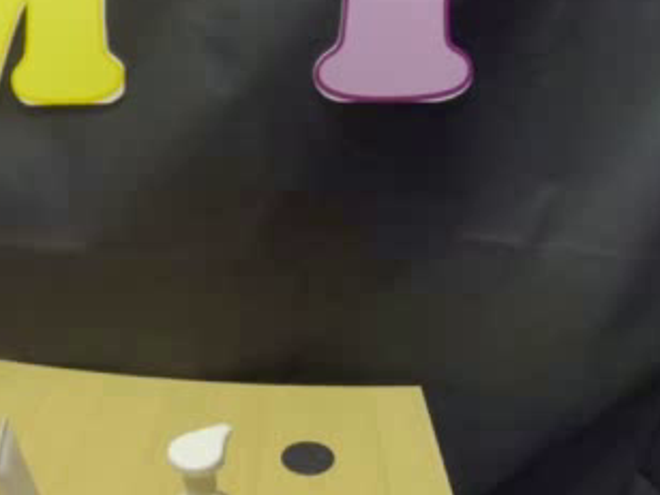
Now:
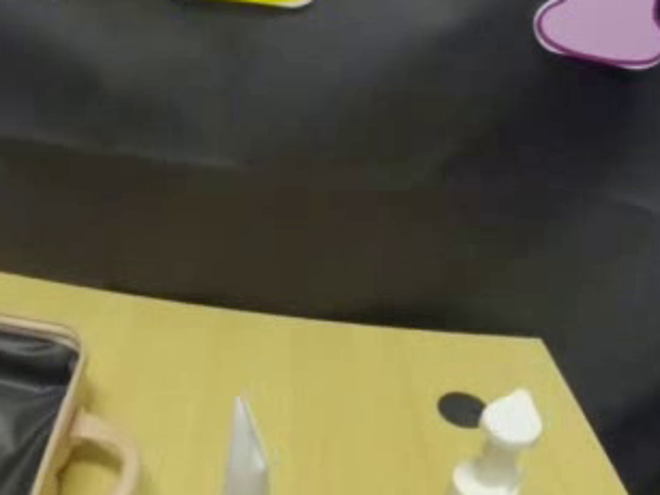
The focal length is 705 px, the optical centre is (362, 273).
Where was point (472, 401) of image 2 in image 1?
[322, 451]
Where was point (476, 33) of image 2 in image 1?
[256, 99]
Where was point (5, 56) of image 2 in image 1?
out of view
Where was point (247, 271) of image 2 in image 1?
[128, 340]
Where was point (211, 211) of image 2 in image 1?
[85, 289]
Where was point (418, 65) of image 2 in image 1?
[228, 136]
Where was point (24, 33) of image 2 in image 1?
out of view
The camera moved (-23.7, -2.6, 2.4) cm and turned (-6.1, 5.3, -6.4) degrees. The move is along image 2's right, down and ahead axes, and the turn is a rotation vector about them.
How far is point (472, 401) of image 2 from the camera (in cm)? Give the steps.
In image 1: (322, 451)
Lens distortion: too large to triangulate
Depth ~ 72.0 cm
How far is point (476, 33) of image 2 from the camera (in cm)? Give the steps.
In image 1: (256, 99)
Lens distortion: too large to triangulate
Depth ~ 64.5 cm
